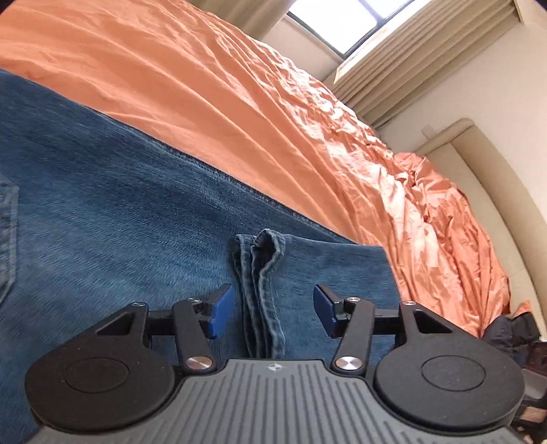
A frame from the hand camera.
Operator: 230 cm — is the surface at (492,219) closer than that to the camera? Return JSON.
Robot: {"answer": true}
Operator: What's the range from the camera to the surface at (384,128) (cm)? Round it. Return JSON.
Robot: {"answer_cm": 191}
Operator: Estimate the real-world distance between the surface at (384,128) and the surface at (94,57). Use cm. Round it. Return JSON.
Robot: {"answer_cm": 216}
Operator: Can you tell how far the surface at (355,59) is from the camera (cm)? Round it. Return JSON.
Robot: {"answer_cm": 139}
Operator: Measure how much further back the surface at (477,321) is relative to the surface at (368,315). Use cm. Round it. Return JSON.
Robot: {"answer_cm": 55}
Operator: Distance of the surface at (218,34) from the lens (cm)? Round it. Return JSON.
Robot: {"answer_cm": 52}
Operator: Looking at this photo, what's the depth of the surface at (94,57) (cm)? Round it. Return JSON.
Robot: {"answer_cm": 20}
